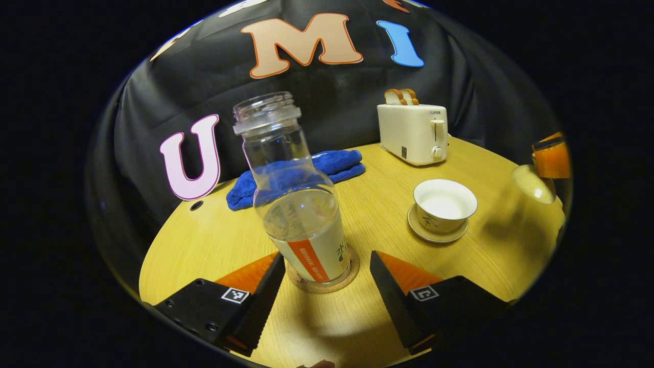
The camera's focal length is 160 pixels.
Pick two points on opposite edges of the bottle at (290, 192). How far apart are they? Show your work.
Physical size ≈ 5.2 cm
Opposite edges: (253, 202), (331, 181)
Size in pixels = sqrt((331 - 253)^2 + (202 - 181)^2) = 81 px
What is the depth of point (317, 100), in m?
0.439
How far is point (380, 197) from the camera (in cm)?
27.9
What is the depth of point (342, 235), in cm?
12.1
